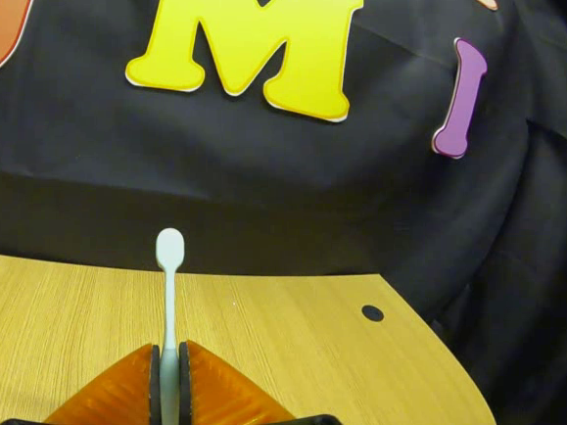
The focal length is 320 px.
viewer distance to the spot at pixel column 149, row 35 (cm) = 34.2
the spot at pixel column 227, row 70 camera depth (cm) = 40.1
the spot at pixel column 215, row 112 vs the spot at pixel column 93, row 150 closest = spot at pixel column 93, row 150
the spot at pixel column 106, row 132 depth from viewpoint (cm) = 36.2
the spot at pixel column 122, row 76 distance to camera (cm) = 34.9
